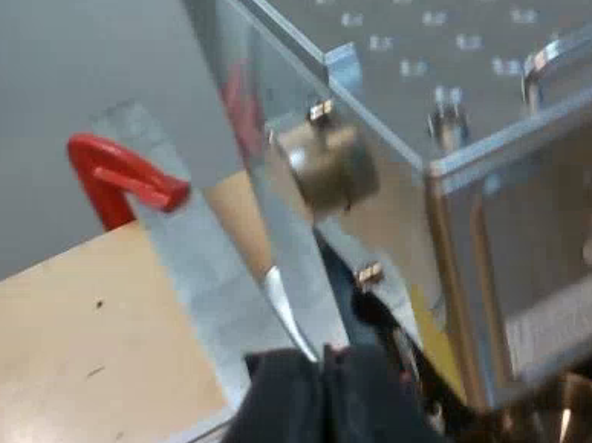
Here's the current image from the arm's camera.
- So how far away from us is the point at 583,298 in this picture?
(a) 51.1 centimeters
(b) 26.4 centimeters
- b
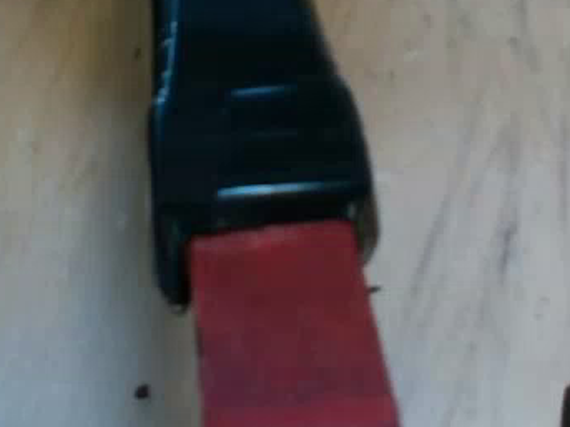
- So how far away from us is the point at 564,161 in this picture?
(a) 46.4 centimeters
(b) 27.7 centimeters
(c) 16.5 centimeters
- b
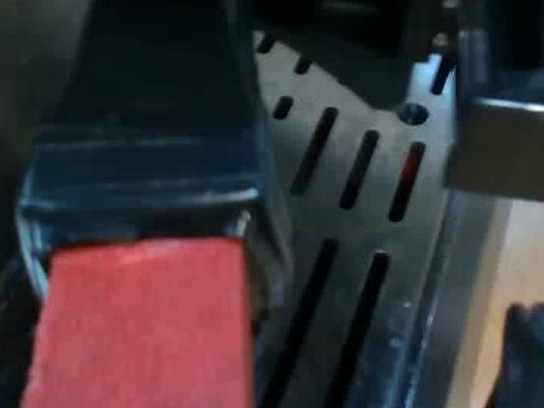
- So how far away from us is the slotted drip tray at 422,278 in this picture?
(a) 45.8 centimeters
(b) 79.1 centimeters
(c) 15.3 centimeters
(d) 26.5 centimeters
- d
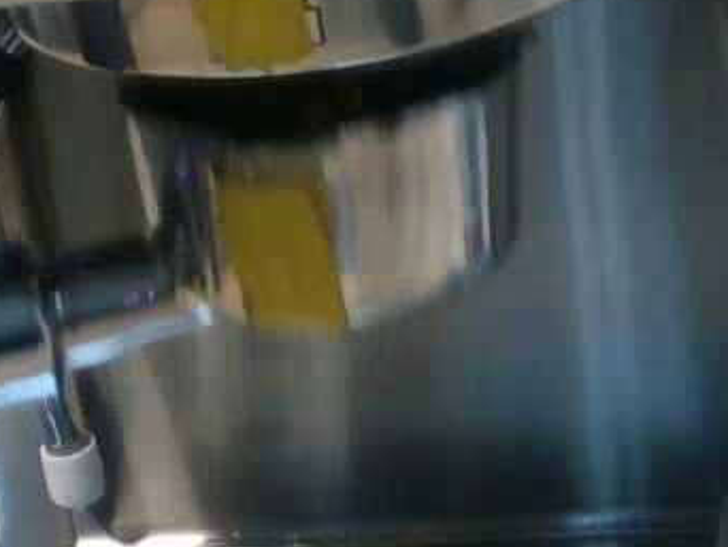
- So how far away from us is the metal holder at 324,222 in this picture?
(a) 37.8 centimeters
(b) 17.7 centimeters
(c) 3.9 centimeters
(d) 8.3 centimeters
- b
